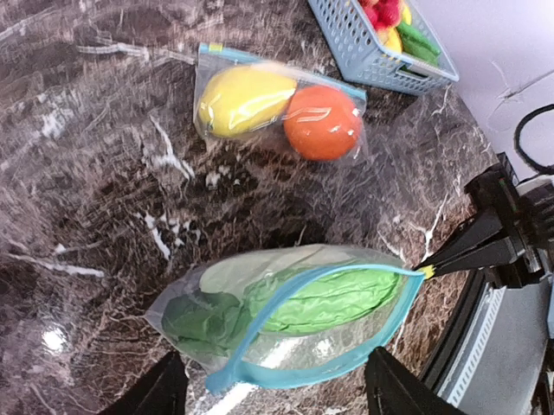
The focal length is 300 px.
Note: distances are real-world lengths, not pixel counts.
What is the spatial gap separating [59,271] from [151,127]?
0.148m

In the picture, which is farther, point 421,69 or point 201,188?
point 421,69

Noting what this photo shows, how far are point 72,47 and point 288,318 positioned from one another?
1.064 feet

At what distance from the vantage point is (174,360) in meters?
0.082

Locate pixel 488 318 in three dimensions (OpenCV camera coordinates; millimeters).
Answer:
(372, 186, 384)

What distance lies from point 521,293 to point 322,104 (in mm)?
611

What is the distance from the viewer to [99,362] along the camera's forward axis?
0.180 m

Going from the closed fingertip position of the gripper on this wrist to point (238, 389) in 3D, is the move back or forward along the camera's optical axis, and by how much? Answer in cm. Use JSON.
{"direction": "forward", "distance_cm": 12.4}

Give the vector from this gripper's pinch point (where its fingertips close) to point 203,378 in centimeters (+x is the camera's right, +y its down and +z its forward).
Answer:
(-5.5, 8.3, 11.7)

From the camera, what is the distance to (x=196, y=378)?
207 mm

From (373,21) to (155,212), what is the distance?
0.380m

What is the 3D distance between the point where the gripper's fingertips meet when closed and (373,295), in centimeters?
10.2

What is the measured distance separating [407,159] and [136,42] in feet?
1.227

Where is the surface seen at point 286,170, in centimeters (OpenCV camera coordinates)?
(1.6, -3.8, 29.3)

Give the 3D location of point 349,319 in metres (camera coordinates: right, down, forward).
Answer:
(0.049, 0.068, 0.170)

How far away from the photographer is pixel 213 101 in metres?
0.225

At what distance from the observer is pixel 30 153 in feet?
0.639

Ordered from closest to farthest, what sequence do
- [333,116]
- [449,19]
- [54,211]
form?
[54,211]
[333,116]
[449,19]

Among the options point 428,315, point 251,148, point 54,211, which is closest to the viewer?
point 54,211

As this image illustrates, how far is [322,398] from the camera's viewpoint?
242 millimetres

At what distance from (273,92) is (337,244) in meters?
0.160

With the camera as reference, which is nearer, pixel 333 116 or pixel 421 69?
pixel 333 116

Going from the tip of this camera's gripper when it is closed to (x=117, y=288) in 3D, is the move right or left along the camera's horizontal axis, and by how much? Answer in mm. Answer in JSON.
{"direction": "left", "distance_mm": 120}

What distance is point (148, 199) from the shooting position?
231 mm

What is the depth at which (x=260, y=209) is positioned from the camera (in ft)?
0.886

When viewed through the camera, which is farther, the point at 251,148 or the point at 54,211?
the point at 251,148

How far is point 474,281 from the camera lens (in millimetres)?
389
